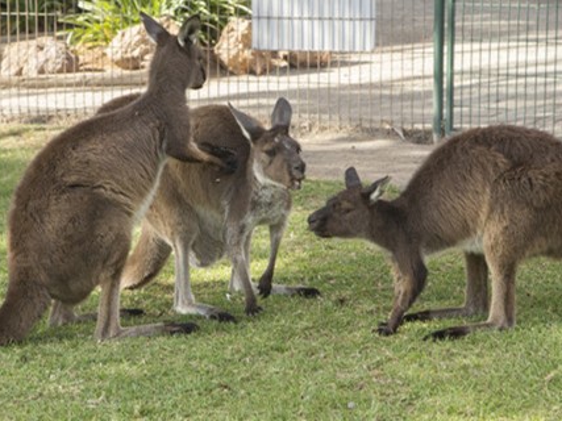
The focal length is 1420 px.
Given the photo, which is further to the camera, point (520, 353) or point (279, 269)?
point (279, 269)

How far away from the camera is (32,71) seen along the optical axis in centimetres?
1286

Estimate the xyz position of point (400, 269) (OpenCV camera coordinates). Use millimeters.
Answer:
(465, 227, 5527)

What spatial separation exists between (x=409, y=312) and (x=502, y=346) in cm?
73

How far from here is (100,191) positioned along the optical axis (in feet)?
17.9

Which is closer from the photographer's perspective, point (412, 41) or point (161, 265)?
point (161, 265)

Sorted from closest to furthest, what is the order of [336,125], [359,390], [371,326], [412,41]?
[359,390] → [371,326] → [336,125] → [412,41]

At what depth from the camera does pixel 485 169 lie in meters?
5.44

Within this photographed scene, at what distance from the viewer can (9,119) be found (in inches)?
446

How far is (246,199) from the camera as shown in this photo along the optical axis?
6147mm

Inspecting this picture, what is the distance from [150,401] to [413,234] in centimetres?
139

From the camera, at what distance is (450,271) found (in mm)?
6753

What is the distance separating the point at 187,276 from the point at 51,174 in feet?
2.87

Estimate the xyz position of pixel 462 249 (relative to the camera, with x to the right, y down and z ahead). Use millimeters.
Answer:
(710, 152, 5571)

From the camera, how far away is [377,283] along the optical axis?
6.54 metres

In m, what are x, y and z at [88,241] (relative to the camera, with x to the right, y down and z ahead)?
(-0.72, 0.12, 5.30)

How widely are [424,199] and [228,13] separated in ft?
28.5

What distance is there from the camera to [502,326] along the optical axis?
5394mm

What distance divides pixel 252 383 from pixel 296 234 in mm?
2826

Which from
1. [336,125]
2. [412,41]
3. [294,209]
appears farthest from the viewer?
[412,41]

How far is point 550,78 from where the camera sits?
12.4 metres

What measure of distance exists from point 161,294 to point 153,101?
1028 mm

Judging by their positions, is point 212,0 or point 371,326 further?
point 212,0
